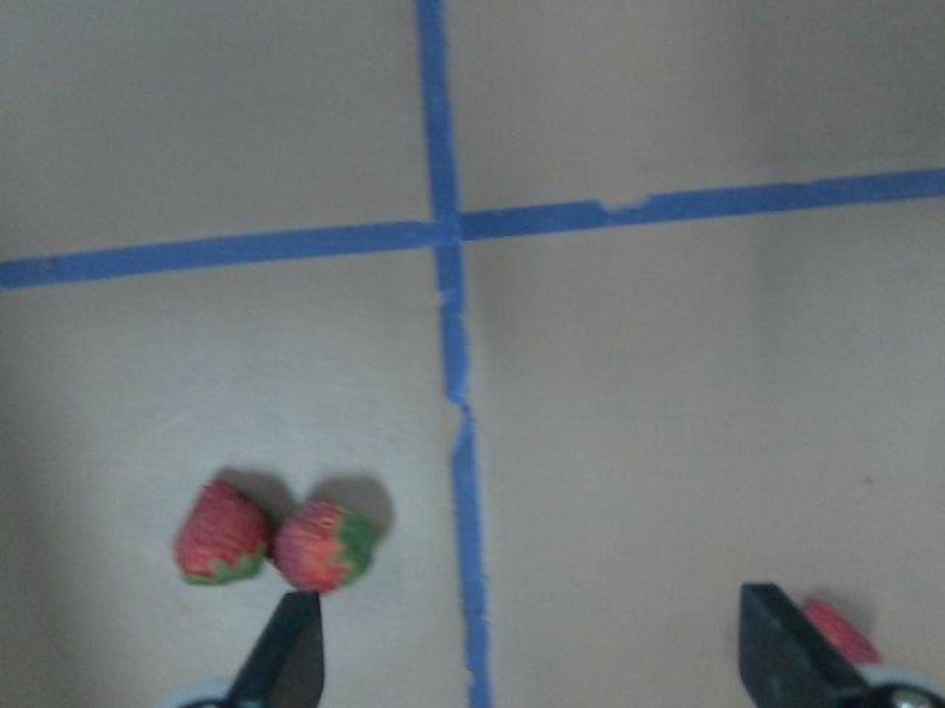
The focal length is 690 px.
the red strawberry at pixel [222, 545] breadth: 29 mm
